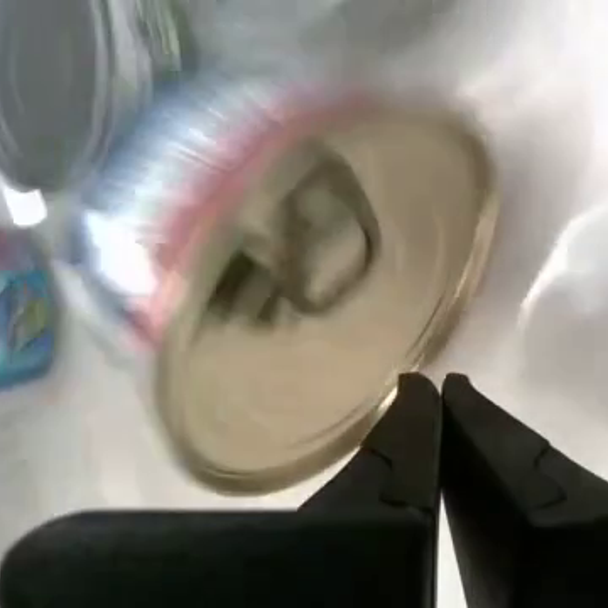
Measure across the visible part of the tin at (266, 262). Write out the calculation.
Real span ≈ 9.0 cm
Edges: (154, 392), (403, 105)
Apparent span = √((403 − 154)² + (392 − 105)²) = 380 px
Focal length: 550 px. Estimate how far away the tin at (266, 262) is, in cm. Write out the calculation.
Distance from the camera = focal length × real span / apparent span = 550 × 9.0 / 380 = 13.0 cm
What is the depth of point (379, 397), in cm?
13.0
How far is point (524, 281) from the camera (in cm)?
13.0
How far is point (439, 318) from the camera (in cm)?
13.4
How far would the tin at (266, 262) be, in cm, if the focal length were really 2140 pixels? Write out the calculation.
Distance from the camera = focal length × real span / apparent span = 2140 × 9.0 / 380 = 50.7 cm
